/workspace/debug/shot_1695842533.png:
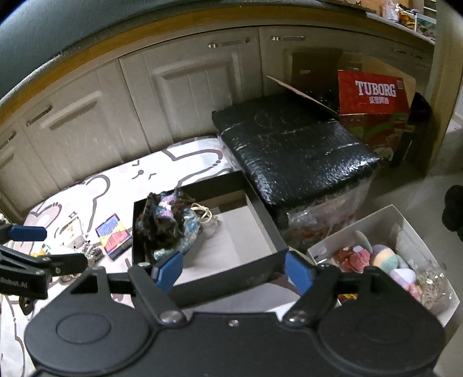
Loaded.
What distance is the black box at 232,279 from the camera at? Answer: 25.2 cm
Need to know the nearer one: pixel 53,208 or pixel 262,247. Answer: pixel 262,247
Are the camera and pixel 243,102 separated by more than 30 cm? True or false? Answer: true
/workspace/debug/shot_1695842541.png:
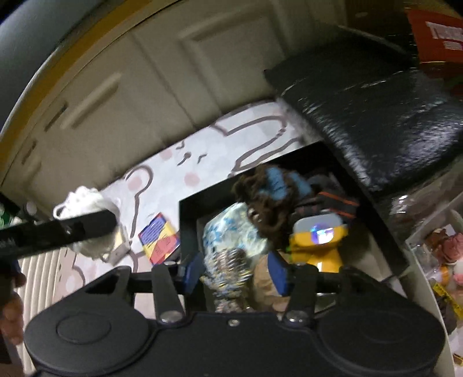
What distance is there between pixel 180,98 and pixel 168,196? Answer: 21.8 cm
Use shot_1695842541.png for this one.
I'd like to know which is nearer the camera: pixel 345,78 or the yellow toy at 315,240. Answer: the yellow toy at 315,240
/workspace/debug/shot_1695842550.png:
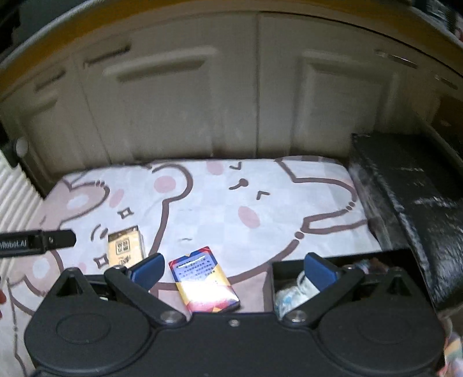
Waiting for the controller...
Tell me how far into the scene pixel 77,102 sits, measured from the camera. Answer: 32.9 cm
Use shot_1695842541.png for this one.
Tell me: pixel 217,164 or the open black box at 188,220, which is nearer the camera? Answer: the open black box at 188,220
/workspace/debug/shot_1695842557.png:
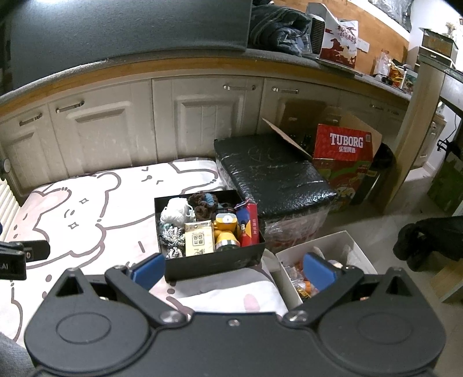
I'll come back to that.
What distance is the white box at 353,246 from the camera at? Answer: 56.9 cm
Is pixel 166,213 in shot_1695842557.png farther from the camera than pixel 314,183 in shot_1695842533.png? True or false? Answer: true
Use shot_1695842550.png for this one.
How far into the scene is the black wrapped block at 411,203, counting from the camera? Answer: 24.5 cm
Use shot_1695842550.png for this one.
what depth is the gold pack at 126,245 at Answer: 27.4 cm
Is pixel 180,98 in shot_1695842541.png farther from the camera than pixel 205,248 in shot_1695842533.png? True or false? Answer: true
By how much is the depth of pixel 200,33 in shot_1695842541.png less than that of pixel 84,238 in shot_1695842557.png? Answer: 10.4 cm
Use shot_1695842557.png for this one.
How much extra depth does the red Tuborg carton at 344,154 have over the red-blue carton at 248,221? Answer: 20.9 cm
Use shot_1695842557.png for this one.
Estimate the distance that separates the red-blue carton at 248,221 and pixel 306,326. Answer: 36.8 cm
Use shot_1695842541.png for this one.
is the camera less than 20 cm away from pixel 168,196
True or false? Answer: false
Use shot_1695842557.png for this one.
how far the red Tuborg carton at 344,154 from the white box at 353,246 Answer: 29.6 cm
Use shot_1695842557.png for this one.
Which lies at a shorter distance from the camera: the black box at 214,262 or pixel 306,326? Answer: pixel 306,326
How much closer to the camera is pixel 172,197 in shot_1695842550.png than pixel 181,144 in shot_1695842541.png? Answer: 10.5 cm
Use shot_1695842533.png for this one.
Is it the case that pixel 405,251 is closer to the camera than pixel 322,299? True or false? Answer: false
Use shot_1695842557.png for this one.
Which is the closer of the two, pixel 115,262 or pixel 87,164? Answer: pixel 115,262
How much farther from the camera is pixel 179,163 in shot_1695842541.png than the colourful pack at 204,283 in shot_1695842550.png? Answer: 20.0 cm
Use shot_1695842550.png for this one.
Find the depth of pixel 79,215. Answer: 35.1 cm
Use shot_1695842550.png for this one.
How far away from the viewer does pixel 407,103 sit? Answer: 31.8 cm
